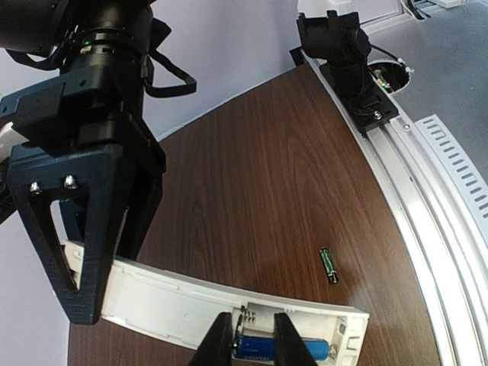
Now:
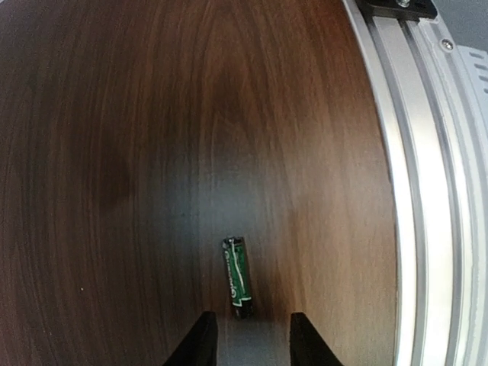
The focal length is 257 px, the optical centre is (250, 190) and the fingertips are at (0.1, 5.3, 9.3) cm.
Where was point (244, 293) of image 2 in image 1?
[333, 269]
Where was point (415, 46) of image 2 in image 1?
[390, 137]
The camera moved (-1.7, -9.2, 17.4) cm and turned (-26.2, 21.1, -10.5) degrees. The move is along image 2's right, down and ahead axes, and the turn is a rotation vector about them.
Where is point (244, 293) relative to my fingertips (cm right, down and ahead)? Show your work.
Same point in image 1: (333, 269)
Lens distortion: small
Corrected for the turn = (333, 269) rotated by (26.2, -21.1, 10.5) degrees = (229, 152)
Parallax in y = 152 - 293 = -141 px
Pixels from centre = 152 - 190 = -38 px
Depth = (focal length * move down - pixels from centre * move ahead) / parallax = (257 * (-9.2) - (-38) * 17.4) / (-141) = (-2364.4 - (-661.2)) / (-141) = -1703.2 / (-141) = 12.1 cm
Right of the camera: about -0.3 cm
Down from the camera: about 5.1 cm
From the fingertips = (right, down, depth) - fingertips = (-0.3, 5.1, 12.1) - (0.1, 5.3, 9.3) = (-0.4, -0.2, 2.8) cm
Would the fingertips close on that exact spot? no
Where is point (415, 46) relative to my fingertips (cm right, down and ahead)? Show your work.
Same point in image 1: (390, 137)
Lens distortion: too large to triangulate
Depth: about 13.8 cm
Right of the camera: about 11.9 cm
Down from the camera: about -10.3 cm
From the fingertips = (right, down, depth) - fingertips = (11.9, -10.3, 13.8) - (0.1, 5.3, 9.3) = (11.8, -15.6, 4.5) cm
Would the fingertips close on that exact spot? no
